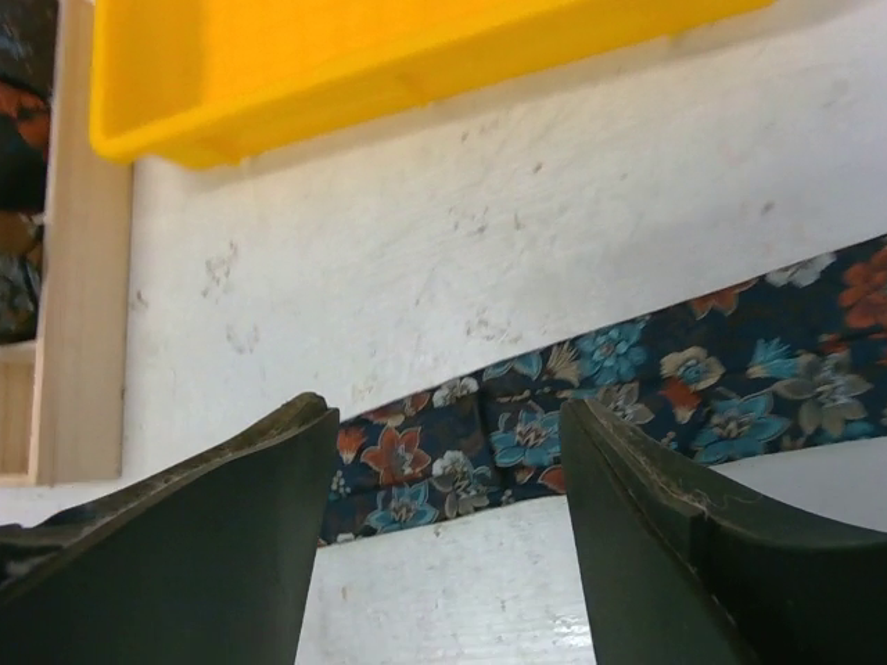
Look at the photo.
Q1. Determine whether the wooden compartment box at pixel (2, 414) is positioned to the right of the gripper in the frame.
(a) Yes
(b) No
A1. b

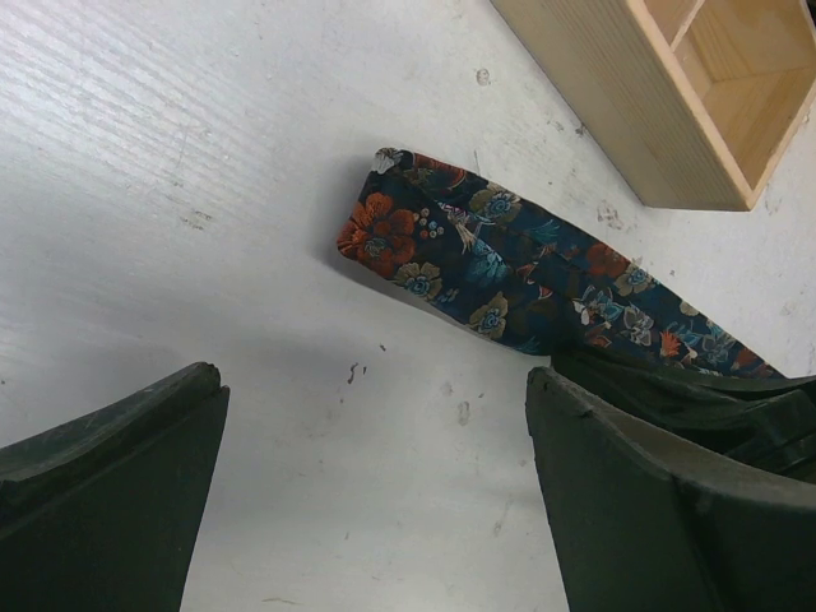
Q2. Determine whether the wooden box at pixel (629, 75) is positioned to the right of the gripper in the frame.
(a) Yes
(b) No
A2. a

